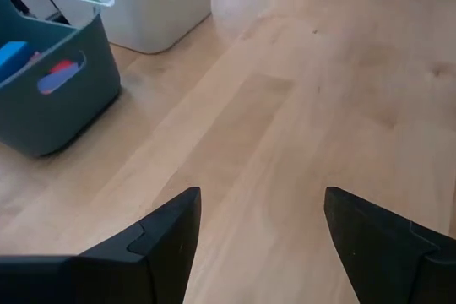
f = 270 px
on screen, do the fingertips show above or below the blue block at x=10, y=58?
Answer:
below
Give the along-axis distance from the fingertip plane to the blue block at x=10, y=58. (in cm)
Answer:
18.9
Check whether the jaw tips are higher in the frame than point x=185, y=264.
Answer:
yes
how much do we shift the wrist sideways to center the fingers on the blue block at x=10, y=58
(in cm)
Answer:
left: 23.5
